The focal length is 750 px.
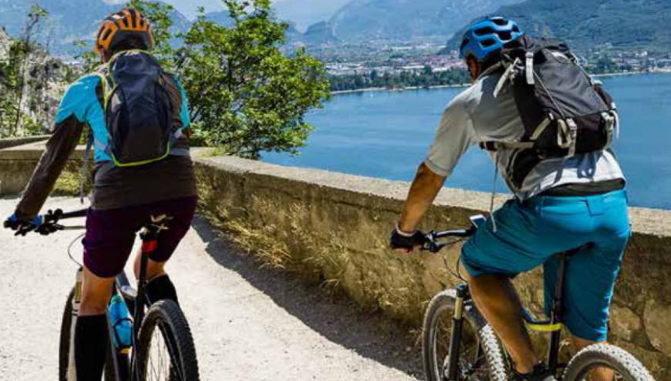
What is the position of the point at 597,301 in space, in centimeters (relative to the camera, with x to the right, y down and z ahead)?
(86, 36, 246)

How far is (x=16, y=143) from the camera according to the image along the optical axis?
54.7ft

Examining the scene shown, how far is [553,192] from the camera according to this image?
7.58 ft

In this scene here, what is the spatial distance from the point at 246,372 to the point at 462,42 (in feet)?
8.79

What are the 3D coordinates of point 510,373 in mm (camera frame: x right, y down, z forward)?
(661, 688, 2831)

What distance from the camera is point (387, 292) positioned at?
495 centimetres

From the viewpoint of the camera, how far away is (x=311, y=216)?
5851 mm

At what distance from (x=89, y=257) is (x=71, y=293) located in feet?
1.64

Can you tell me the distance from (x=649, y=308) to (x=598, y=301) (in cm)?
93

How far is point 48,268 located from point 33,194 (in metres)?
5.09

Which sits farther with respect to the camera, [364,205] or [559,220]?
[364,205]

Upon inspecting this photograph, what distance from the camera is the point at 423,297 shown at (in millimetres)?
4652

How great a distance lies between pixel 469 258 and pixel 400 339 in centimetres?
221

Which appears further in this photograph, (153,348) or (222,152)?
(222,152)

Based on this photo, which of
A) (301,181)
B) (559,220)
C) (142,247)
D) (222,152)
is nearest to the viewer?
(559,220)

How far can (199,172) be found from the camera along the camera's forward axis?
8801mm

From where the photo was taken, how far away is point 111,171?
2.64 metres

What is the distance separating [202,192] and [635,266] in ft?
19.9

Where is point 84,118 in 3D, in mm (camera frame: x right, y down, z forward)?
(-886, -255, 2633)

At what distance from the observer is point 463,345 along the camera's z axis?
320cm

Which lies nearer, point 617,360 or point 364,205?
point 617,360

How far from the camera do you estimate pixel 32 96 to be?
6241cm

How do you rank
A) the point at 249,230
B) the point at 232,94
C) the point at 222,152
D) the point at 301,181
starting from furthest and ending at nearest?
the point at 232,94
the point at 222,152
the point at 249,230
the point at 301,181
